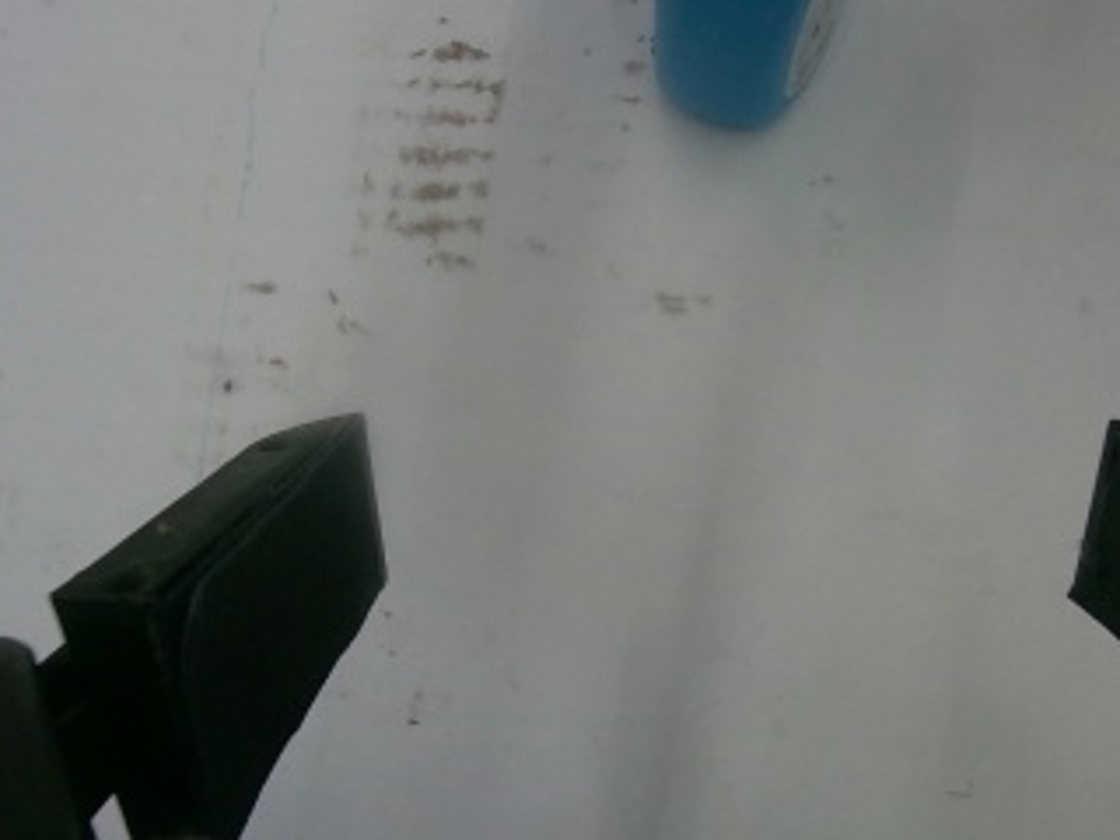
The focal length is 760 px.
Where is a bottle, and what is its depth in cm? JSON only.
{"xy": [740, 47], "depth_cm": 19.1}
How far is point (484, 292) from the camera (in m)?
0.231
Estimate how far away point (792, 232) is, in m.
0.230
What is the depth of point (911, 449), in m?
0.224
